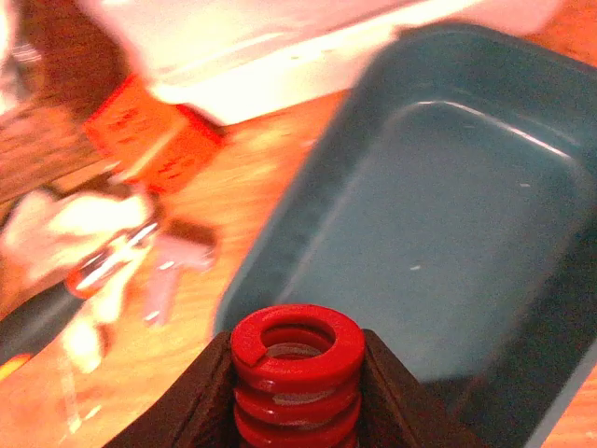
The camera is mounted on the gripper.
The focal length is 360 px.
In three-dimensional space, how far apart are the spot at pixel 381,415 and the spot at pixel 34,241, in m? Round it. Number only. 0.35
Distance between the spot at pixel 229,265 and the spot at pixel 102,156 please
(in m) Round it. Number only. 0.14
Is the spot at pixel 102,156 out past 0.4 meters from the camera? no
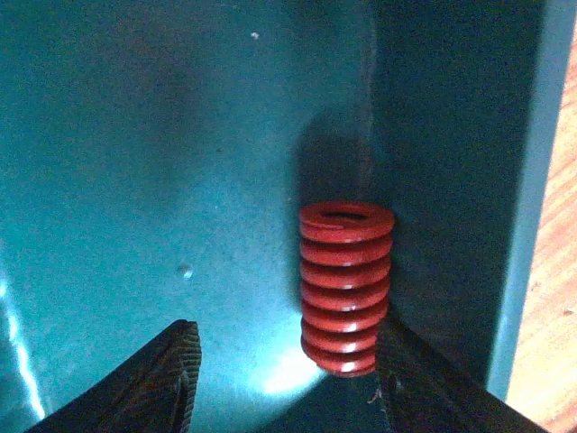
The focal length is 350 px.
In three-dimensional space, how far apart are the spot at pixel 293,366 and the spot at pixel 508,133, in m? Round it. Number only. 0.12
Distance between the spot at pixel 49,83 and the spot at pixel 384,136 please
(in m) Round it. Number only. 0.11
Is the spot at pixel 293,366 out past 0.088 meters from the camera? yes
